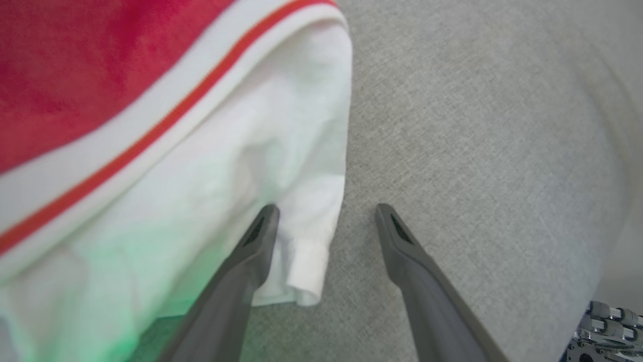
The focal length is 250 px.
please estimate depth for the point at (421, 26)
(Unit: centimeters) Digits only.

13.2

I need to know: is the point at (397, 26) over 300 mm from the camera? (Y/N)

N

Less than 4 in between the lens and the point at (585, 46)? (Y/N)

N

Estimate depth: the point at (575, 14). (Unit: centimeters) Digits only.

15.9

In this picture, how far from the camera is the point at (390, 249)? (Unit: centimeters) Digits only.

8.0

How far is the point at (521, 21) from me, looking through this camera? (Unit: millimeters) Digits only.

145

